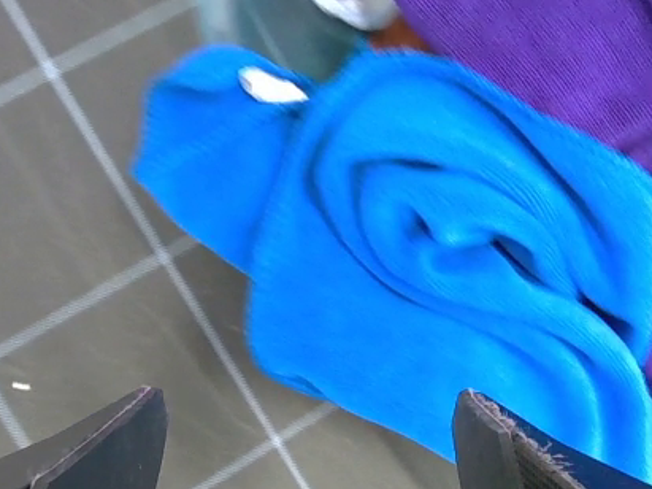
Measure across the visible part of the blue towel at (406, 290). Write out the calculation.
Actual size ≈ 13.3 cm
Opposite edges: (388, 428), (438, 58)
Size in pixels = √((438 - 388)² + (428 - 58)²) = 373 px
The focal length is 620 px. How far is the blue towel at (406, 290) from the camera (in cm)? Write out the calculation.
Depth = focal length × actual size / size in pixels = 620 × 13.3 / 373 = 22.1 cm
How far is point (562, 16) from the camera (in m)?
0.223
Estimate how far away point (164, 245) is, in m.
0.312
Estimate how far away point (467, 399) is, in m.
0.150
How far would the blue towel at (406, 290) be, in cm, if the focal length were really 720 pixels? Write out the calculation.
Depth = focal length × actual size / size in pixels = 720 × 13.3 / 373 = 25.7 cm
